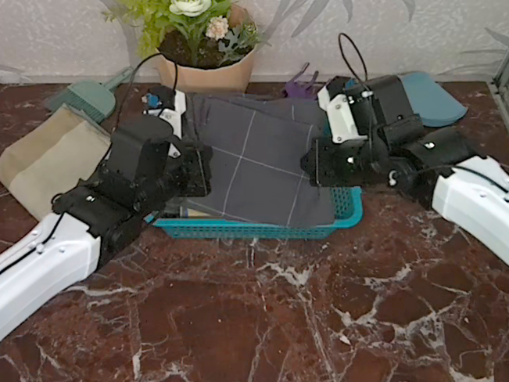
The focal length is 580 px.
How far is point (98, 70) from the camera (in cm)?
126.8
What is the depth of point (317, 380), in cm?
84.5
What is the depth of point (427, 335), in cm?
88.7
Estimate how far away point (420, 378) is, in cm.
84.6
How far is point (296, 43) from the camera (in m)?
1.216
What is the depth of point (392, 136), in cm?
64.1
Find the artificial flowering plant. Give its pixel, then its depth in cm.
(179, 3), 91.3 cm
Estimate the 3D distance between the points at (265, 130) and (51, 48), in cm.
57.2
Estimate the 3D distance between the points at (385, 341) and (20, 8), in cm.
89.0
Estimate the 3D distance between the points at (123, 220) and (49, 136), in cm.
54.1
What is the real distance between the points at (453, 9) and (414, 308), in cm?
60.0
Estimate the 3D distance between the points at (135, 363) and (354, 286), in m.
0.369
